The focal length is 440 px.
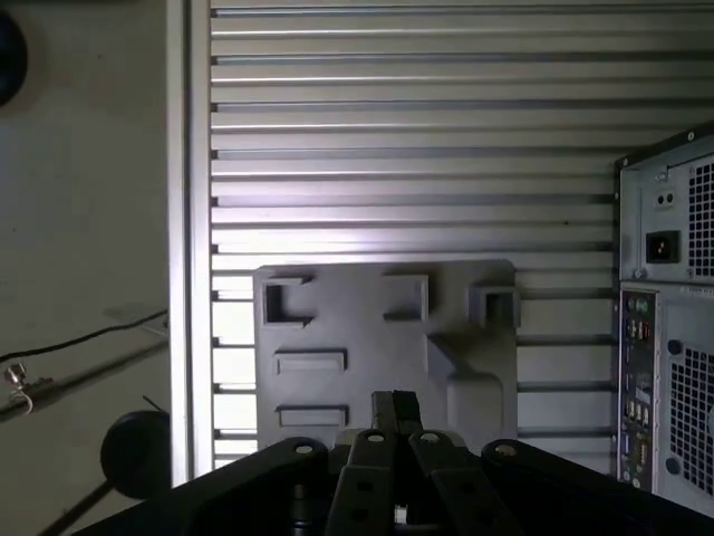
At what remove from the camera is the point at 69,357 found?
3.844 ft

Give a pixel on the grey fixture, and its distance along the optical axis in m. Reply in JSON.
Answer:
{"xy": [379, 324], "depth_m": 0.363}

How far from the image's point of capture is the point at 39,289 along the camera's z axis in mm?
1169

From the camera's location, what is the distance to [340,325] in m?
0.36

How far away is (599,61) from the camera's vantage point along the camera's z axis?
36.0 cm

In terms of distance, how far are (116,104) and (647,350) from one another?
128.3 cm

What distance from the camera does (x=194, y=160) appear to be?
0.37 metres

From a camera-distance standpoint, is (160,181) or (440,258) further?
(160,181)

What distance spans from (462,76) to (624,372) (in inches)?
10.82

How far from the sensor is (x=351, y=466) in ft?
0.33

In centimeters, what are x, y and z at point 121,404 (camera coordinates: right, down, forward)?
(-63.3, 35.3, 116.9)

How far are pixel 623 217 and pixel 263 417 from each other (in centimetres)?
33.7

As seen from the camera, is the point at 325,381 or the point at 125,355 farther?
the point at 125,355

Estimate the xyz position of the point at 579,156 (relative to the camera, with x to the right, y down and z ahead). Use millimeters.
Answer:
(184, -96, 363)

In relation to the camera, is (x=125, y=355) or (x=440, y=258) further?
(x=125, y=355)

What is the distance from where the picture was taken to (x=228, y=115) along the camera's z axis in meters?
0.37

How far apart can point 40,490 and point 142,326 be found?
0.53 m

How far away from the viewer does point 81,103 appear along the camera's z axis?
45.10 inches
